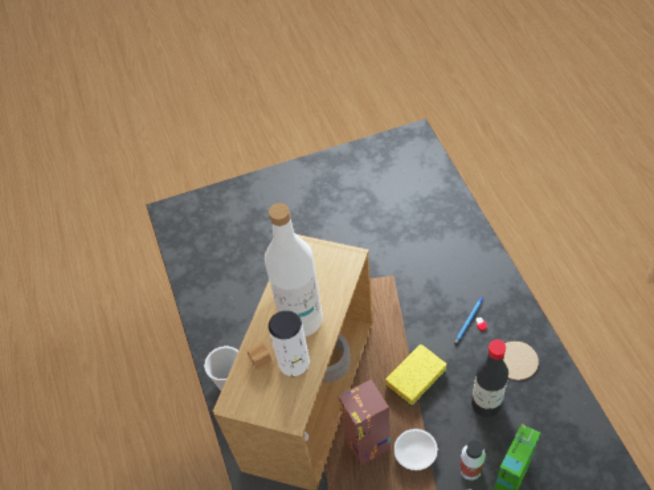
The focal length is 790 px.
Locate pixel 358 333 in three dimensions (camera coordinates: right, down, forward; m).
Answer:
(0.066, 0.187, 1.672)

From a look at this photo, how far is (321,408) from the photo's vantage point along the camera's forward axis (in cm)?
157.5

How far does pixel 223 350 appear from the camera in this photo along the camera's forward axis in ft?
5.198

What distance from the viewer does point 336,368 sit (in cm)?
157.4

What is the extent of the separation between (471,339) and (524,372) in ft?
0.432

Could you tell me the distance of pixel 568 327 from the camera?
2.553 metres

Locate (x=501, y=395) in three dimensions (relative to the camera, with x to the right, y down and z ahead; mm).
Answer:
(331, 286, 1476)

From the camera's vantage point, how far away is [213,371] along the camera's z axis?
1.597 meters

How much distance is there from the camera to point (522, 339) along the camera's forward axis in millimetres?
1640

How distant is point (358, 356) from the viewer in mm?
1638

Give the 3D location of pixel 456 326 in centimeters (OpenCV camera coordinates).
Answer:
(27.6, 17.4, 167.3)

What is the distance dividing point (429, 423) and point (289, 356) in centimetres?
41.4

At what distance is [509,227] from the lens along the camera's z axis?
9.248 ft

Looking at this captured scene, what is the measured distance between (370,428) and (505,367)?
0.272 metres

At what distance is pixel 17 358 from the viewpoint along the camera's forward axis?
2.658 metres
